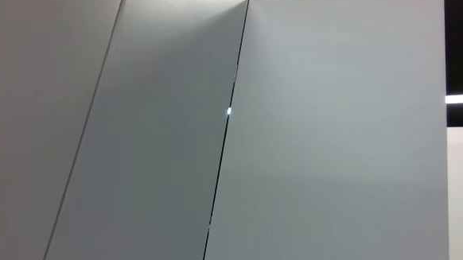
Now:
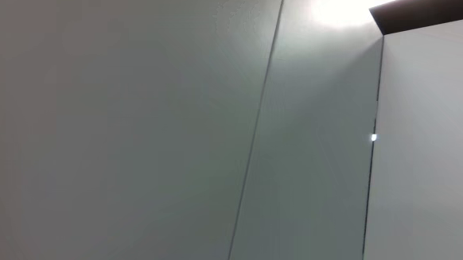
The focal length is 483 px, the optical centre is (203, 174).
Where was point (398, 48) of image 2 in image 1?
[264, 13]
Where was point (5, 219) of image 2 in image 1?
out of view
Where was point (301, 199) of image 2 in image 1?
[151, 156]
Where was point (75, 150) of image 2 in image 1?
out of view
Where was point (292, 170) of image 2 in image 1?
[143, 124]
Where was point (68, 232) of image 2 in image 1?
out of view
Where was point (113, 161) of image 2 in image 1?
out of view
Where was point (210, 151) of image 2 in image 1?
[41, 88]
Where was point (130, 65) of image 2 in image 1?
out of view
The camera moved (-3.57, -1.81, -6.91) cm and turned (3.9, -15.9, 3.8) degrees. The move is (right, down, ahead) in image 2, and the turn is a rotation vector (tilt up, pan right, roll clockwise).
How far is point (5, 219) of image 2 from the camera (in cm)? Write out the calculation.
Same point in image 1: out of view, so can't triangulate
Estimated depth ≈ 39.9 cm
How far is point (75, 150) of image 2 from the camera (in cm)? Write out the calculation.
Same point in image 1: out of view, so can't triangulate
Estimated depth ≈ 45.6 cm
